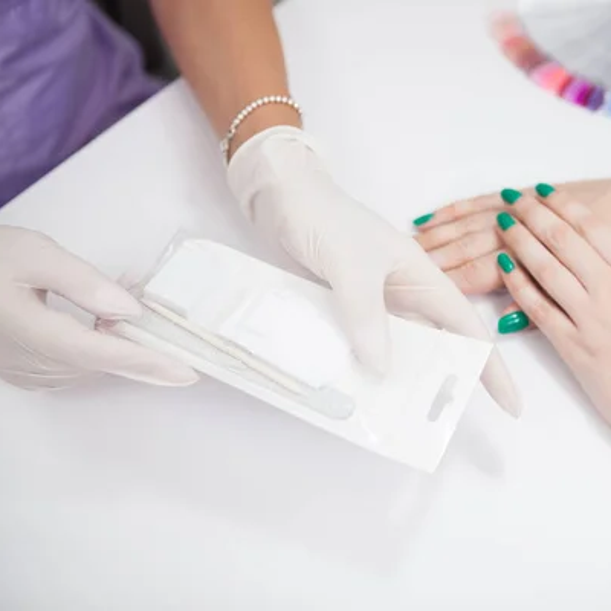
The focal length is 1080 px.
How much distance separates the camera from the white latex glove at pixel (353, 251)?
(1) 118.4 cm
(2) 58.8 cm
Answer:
2
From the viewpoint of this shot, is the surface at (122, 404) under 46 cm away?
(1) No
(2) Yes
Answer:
1
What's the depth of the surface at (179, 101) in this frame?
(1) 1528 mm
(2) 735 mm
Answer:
2
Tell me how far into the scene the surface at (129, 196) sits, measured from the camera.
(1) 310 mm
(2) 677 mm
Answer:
2
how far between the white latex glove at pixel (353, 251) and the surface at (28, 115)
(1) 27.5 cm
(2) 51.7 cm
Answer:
1
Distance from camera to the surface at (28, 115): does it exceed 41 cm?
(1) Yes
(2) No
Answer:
1
